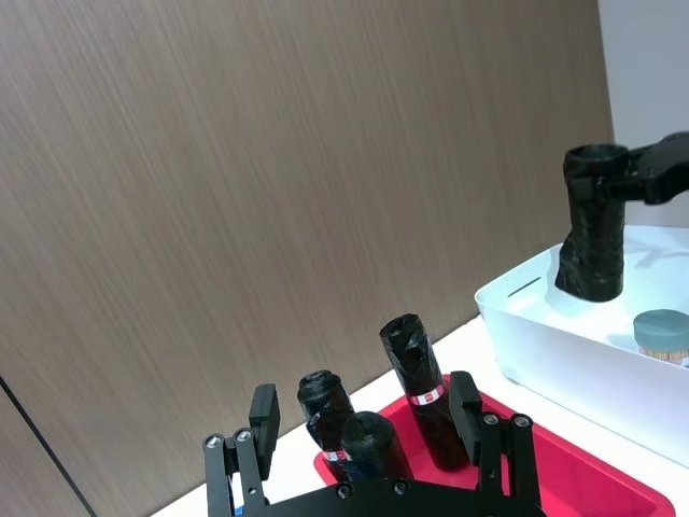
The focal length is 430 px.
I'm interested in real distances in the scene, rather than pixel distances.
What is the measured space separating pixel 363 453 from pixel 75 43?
0.470 metres

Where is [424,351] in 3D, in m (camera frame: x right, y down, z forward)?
(0.074, 0.093, 0.400)

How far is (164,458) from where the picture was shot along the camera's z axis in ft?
1.665

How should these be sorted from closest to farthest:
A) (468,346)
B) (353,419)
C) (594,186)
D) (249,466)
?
(249,466) < (353,419) < (594,186) < (468,346)

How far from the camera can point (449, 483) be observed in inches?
16.36

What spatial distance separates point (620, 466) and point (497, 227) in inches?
15.59

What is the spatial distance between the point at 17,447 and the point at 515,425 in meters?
0.517

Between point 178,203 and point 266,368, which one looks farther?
point 266,368

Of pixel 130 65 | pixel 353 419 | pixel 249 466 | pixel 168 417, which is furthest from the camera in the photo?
pixel 168 417

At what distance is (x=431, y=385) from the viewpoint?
406 millimetres

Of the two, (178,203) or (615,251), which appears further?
(178,203)

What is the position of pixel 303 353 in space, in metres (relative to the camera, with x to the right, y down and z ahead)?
(-0.059, 0.137, 0.574)

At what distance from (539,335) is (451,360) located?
0.197 m

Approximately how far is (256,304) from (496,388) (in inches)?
12.61

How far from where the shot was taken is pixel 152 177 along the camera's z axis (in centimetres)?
46.9

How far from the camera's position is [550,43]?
27.71 inches

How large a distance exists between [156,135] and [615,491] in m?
0.530

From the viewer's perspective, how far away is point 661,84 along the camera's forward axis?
2.324 ft

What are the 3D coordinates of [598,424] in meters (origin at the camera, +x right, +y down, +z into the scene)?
(0.260, 0.178, 0.434)

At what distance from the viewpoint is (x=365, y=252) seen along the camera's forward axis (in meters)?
0.599

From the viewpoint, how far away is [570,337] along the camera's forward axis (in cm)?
40.3

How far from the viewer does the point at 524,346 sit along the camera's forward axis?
0.471 meters

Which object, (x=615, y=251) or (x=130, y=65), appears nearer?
(x=615, y=251)
